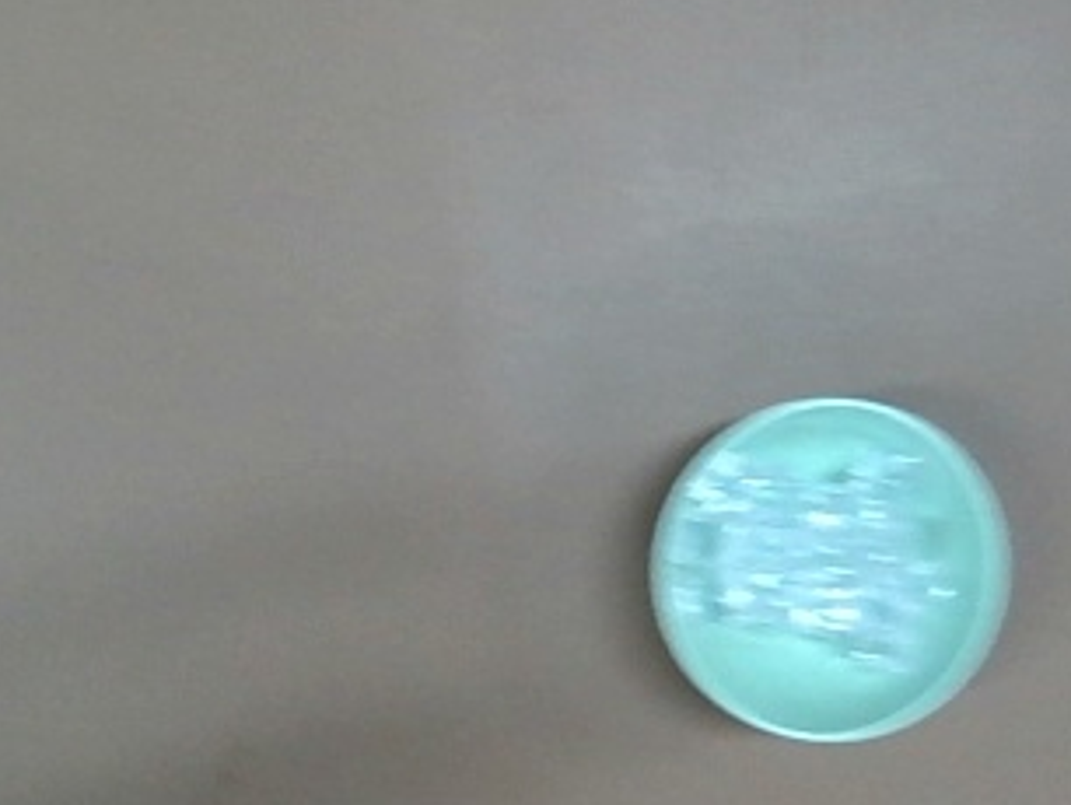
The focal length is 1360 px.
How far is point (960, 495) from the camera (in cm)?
54.4
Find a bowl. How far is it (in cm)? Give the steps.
Location: (733, 677)
Opposite edges: (649, 570), (1009, 570)
Apparent span = 1009 - 649 = 360 px
Real span ≈ 14.2 cm
Depth = focal length * real span / apparent span = 1360 * 14.2 / 360 = 53.6 cm
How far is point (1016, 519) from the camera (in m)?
0.58
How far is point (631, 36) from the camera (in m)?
0.56
